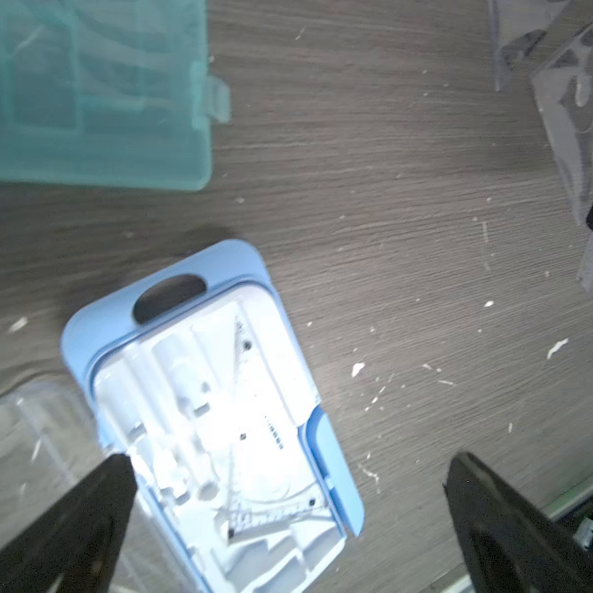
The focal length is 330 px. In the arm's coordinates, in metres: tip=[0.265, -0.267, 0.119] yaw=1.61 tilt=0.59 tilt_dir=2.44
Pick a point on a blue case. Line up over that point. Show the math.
Blue case: pixel (105, 344)
Spot straight below the gripper: (213, 386)
Offset right in the image ≈ -0.049 m
Offset up in the image ≈ 0.024 m
Image right, in the arm's axes = (cos(yaw), sin(yaw)) = (cos(1.61), sin(1.61)) = (-0.039, 0.999)
Image up, in the arm's axes = (-sin(yaw), cos(yaw)) = (-0.999, -0.039)
Move = offset right × image right + offset up × image up = -0.049 × (-0.039, 0.999) + 0.024 × (-0.999, -0.039) = (-0.022, -0.050) m
Target = tip + move = (0.265, -0.267) + (-0.022, -0.050) = (0.243, -0.317) m
Length of the move = √((-0.022)² + (-0.050)²) = 0.055 m
Lined up before the move (within 0.02 m)? 0.055 ≥ 0.02, so no
